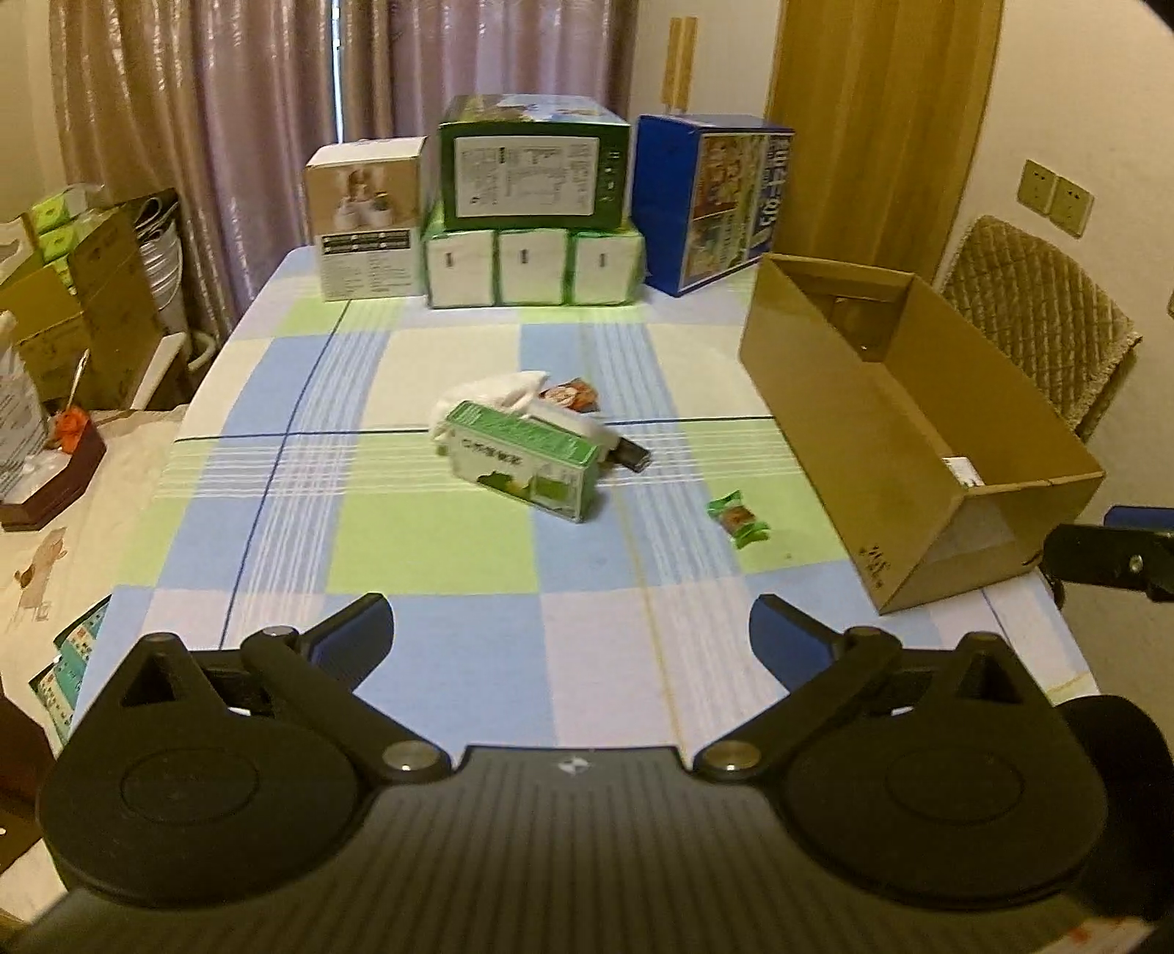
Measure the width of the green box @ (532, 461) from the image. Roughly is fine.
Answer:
approximately 60 mm
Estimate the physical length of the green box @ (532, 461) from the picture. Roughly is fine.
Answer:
approximately 117 mm
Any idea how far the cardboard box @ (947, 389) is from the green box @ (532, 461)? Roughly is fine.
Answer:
approximately 456 mm
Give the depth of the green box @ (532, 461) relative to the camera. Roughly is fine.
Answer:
approximately 386 mm
